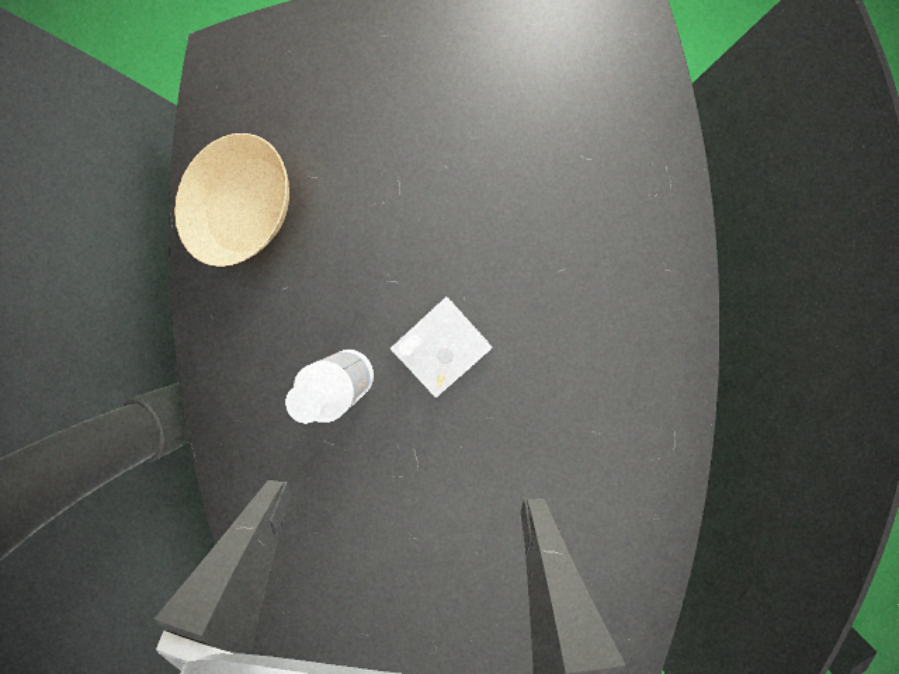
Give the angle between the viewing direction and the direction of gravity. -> Approximately 6 deg.
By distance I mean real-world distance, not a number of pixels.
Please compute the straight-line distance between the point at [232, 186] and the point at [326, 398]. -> Approximately 29 cm.
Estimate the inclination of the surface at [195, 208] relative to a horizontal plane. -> Approximately 65 deg.
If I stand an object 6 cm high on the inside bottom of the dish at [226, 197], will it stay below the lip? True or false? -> False.
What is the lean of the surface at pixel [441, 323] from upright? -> Approximately 90 deg.
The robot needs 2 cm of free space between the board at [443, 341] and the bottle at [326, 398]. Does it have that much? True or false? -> True.
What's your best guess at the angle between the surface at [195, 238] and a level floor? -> Approximately 68 deg.
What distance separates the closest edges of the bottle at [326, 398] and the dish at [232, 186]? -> Approximately 13 cm.
